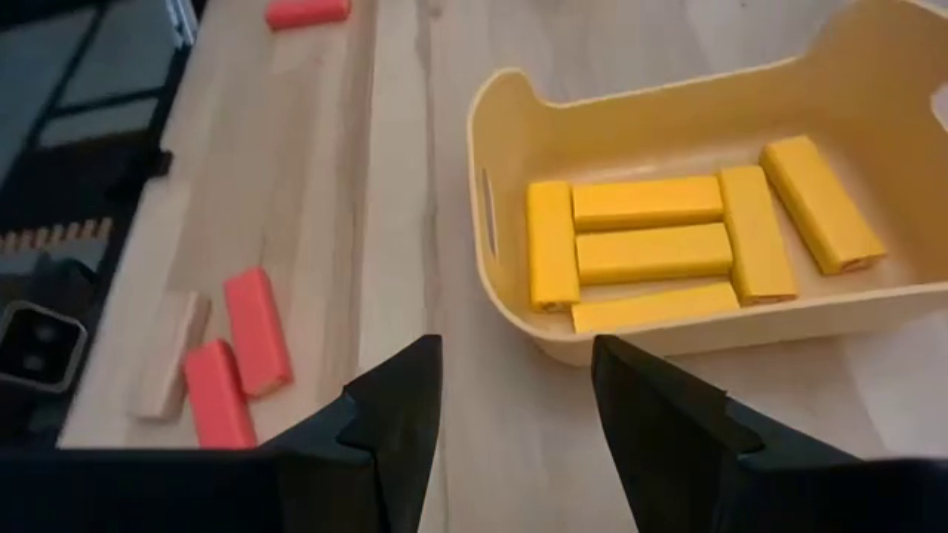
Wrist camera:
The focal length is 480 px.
Q1. how far to strafe and how far to raise or lower to aim at the yellow tray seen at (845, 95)
In cm, please. Answer in JSON. Count right and up as positive.
A1. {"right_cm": 17.1, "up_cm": 5.4}

Q2. Give the along-axis distance from the fingertip plane to the red block seen at (218, 404). In cm, please. Answer in JSON.
A2. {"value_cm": 11.3}

Q3. What's the forward offset of the yellow tray from the fingertips along the tool axis? In cm, please. Answer in JSON.
A3. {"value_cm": 15.3}

Q4. What move in the plane perpendicular to the gripper's axis makes the tool tip face the red block seen at (218, 404) head-on? In cm, please. Answer in JSON. Use signs: + is right and up.
A4. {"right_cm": -14.6, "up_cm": -10.0}

